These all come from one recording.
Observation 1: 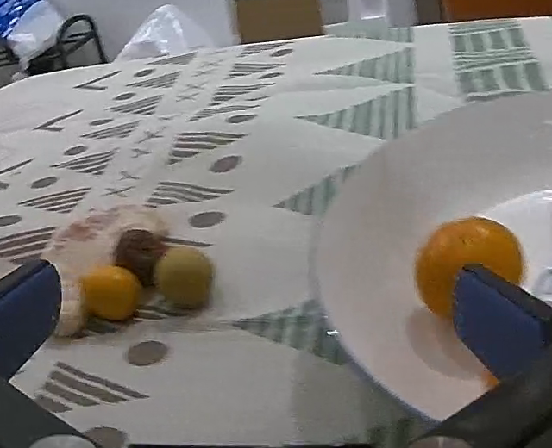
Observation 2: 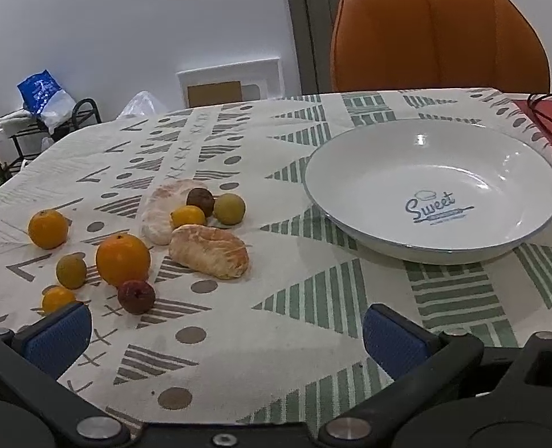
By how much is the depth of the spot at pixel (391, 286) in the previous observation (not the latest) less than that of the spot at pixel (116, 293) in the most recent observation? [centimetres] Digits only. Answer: 5.8
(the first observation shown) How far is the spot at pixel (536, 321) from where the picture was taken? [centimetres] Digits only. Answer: 9.8
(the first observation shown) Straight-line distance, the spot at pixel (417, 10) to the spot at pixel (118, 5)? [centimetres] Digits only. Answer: 92.5
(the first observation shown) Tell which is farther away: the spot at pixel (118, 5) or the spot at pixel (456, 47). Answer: spot at pixel (118, 5)
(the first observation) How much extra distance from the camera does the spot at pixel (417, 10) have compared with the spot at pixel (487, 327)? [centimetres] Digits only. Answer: 156.1
